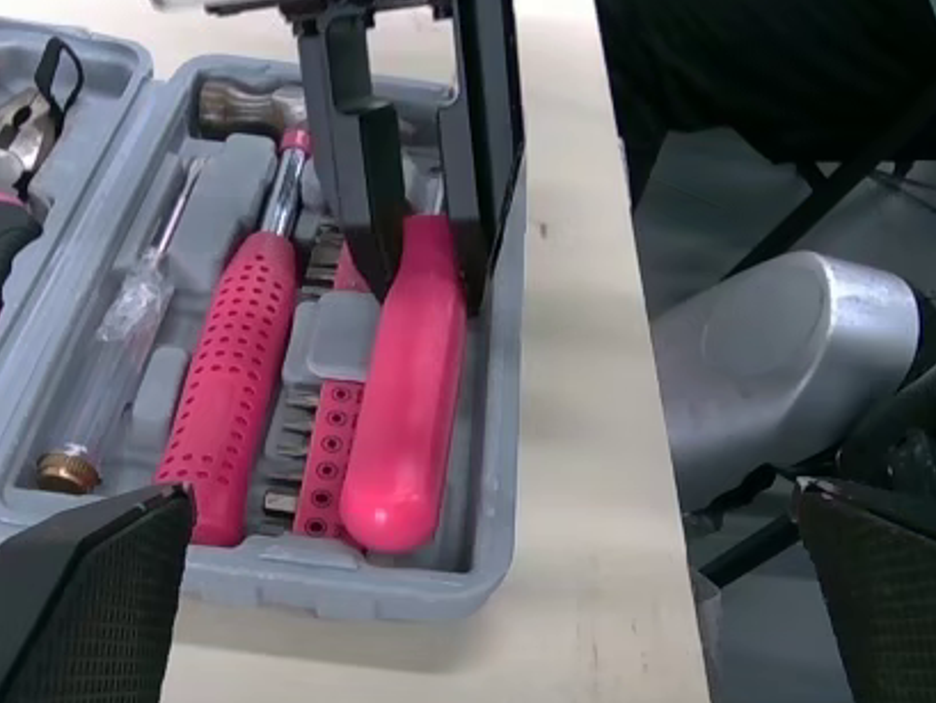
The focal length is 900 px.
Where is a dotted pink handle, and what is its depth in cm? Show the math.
Pixel: (218, 422)
Edge pixels: (187, 378), (272, 397)
Size in pixels = sqrt((272 - 187)^2 + (397 - 378)^2) = 87 px
Real size: about 2.1 cm
Distance = focal length * real size / size in pixels = 900 * 2.1 / 87 = 21.7 cm
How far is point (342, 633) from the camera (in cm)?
20.2
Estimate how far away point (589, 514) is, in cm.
22.9
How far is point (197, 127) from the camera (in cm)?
29.9
